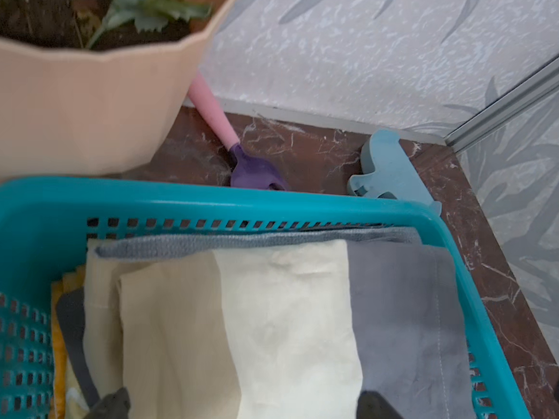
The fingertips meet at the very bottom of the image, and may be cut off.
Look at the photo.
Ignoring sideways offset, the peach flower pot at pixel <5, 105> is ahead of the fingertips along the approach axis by 5.6 cm.
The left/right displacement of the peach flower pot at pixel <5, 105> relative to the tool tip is 8.2 cm to the left.
